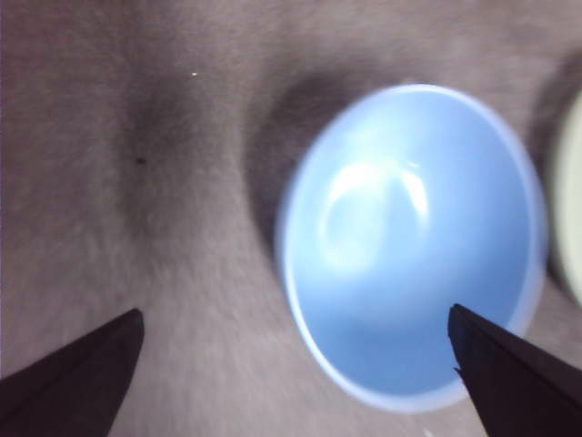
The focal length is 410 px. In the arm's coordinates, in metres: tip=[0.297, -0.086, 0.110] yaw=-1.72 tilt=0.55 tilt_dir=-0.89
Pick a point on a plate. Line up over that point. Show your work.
Plate: at (568, 209)
Spot straight below the gripper: (233, 285)
Error right in the image ≈ 0.221 m
Error up in the image ≈ 0.040 m
Image right, in the arm's axes = (cos(yaw), sin(yaw)) = (cos(-1.72), sin(-1.72)) = (-0.149, -0.989)
Image up, in the arm's axes = (-sin(yaw), cos(yaw)) = (0.989, -0.149)
Move = error right × image right + error up × image up = 0.221 × (-0.149, -0.989) + 0.040 × (0.989, -0.149) = (0.007, -0.225) m
New position = tip + move = (0.297, -0.086) + (0.007, -0.225) = (0.304, -0.311) m
Distance to move = √(0.007² + (-0.225)²) = 0.225 m
Lined up before moving (within 0.02 m)? 0.225 ≥ 0.02, so no
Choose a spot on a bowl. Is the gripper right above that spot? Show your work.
Bowl: at (409, 237)
Spot straight below the gripper: (233, 285)
Error right in the image ≈ 0.102 m
Error up in the image ≈ 0.023 m
Image right, in the arm's axes = (cos(yaw), sin(yaw)) = (cos(-1.72), sin(-1.72)) = (-0.149, -0.989)
Image up, in the arm's axes = (-sin(yaw), cos(yaw)) = (0.989, -0.149)
Move = error right × image right + error up × image up = 0.102 × (-0.149, -0.989) + 0.023 × (0.989, -0.149) = (0.008, -0.104) m
New position = tip + move = (0.297, -0.086) + (0.008, -0.104) = (0.305, -0.190) m
Distance to move = √(0.008² + (-0.104)²) = 0.104 m
Lined up (within 0.02 m)? 0.104 ≥ 0.02, so no
